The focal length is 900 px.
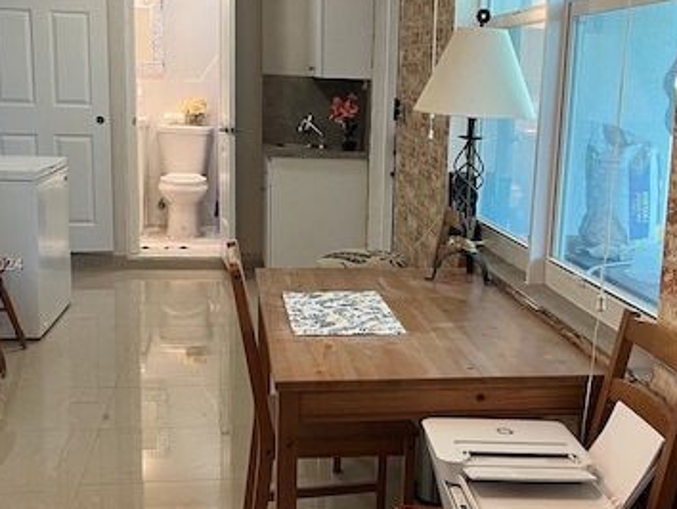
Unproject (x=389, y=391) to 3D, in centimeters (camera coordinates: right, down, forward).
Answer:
(11, 30, 197)

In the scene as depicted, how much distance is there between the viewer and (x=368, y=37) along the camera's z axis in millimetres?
5782

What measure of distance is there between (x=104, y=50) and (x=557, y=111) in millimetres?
4062

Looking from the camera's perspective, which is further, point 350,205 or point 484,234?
point 350,205

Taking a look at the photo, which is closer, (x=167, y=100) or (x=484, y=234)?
(x=484, y=234)

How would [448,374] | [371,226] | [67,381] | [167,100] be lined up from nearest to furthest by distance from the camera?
[448,374], [67,381], [371,226], [167,100]

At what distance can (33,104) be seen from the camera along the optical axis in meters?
6.08

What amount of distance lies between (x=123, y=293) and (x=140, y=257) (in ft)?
2.85

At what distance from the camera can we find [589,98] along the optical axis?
264 cm

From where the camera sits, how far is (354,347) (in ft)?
7.08

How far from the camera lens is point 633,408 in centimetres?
183

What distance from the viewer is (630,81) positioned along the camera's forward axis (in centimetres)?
232

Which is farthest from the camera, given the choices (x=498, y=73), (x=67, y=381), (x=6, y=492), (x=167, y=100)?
(x=167, y=100)

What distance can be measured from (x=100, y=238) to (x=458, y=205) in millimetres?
3624

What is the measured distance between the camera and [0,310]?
14.8 feet

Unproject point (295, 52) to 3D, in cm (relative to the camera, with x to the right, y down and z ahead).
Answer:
(-30, -141, 638)

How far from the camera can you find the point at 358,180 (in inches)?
229

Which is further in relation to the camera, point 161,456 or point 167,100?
point 167,100

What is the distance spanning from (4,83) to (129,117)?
80 centimetres

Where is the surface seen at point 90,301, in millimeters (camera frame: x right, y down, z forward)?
(-1457, 278, 5430)

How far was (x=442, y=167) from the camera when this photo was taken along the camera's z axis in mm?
3783

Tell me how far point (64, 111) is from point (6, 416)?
2977mm

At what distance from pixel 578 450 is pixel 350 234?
4.14 metres
